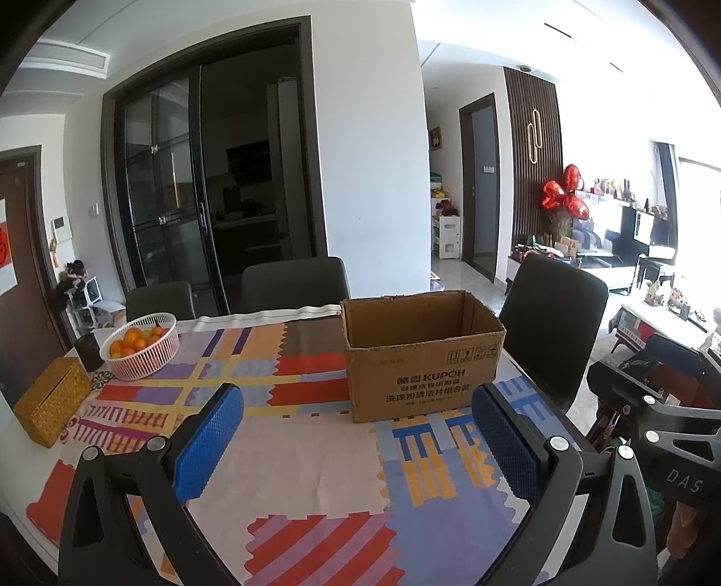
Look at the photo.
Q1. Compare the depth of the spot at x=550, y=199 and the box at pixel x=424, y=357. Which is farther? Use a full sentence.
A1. Of the spot at x=550, y=199 and the box at pixel x=424, y=357, the more remote from the camera is the spot at x=550, y=199.

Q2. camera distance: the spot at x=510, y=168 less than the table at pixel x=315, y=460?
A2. No

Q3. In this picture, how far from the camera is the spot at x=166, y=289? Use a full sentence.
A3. Measured from the camera, the spot at x=166, y=289 is 2.7 ft away.

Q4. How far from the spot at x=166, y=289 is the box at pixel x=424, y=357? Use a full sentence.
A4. The spot at x=166, y=289 lies at a distance from the box at pixel x=424, y=357 of about 3.0 ft.

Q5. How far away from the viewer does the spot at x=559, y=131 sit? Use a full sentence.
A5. By my estimate, the spot at x=559, y=131 is 5.9 ft from the camera.

